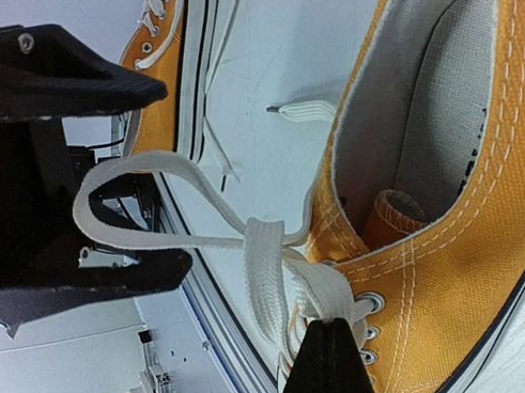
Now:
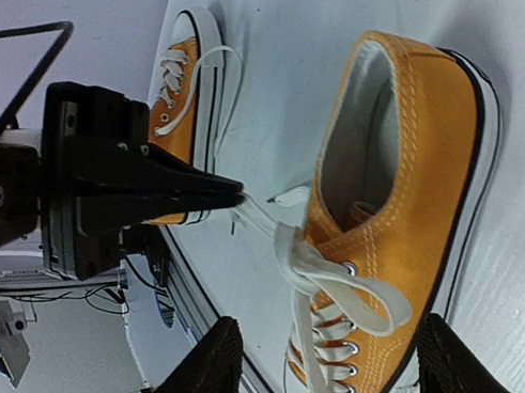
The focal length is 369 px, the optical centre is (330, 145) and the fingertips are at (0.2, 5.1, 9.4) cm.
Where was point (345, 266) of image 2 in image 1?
[367, 298]
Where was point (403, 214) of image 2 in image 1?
[469, 236]
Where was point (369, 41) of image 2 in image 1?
out of view
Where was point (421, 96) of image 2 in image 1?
out of view
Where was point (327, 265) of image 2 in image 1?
[340, 294]
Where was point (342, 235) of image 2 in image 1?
[367, 255]
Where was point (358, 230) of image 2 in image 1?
[393, 249]
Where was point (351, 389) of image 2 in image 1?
out of view
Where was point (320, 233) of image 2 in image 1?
[329, 244]
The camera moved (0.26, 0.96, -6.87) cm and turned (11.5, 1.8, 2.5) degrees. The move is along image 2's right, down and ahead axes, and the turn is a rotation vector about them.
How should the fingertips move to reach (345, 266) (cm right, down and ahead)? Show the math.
Same point in image 1: (367, 298)
Lens distortion: small
Corrected for the turn = (367, 298) rotated by (-11.5, -1.8, -2.5) degrees = (368, 392)
Disparity in y = 392 - 266 = 126 px
Pixels from centre = 392 - 145 = 247 px
Depth = (focal length * move down - pixels from centre * move ahead) / disparity = (369 * 0.96 - 247 * (-6.87)) / 126 = (354.24 - (-1696.89)) / 126 = 2051.13 / 126 = 16.3 cm
Right of the camera ~ 0.7 cm
Down from the camera ~ 5.6 cm
From the fingertips = (right, down, depth) - fingertips = (0.7, 5.6, 16.3) - (0.2, 5.1, 9.4) = (0.5, 0.5, 6.9) cm
Is that point where the fingertips would close? no
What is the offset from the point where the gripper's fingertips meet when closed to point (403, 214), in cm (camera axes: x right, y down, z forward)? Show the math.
Same point in image 1: (469, 236)
Lens distortion: large, but it has little effect on this depth
Corrected for the turn = (469, 236) rotated by (-11.5, -1.8, -2.5) degrees = (471, 312)
Disparity in y = 312 - 214 = 98 px
Pixels from centre = 312 - 145 = 167 px
Depth = (focal length * move down - pixels from centre * move ahead) / disparity = (369 * 0.96 - 167 * (-6.87)) / 98 = (354.24 - (-1147.29)) / 98 = 1501.53 / 98 = 15.3 cm
Right of the camera = (x - centre x) * depth / focal length = (403 - 330) * 15.3 / 369 = 3.0 cm
Down from the camera = (y - centre y) * depth / focal length = (214 - 145) * 15.3 / 369 = 2.9 cm
From the fingertips = (right, down, depth) - fingertips = (3.0, 2.9, 15.3) - (0.2, 5.1, 9.4) = (2.8, -2.2, 5.9) cm
Is that point where the fingertips would close? no
